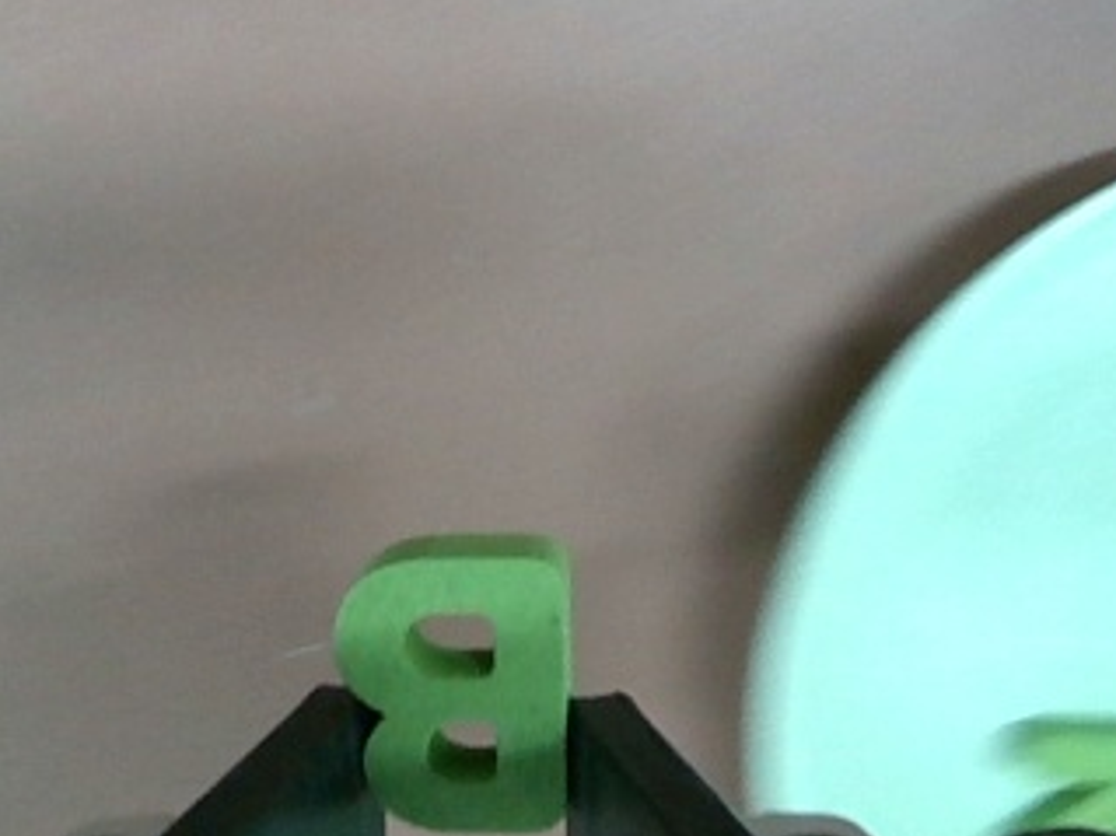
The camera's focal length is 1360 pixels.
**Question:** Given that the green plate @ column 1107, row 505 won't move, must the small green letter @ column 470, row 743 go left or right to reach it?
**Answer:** Right

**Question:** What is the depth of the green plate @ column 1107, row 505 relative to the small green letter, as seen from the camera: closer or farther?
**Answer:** Farther

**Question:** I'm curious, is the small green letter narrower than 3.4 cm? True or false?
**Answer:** True

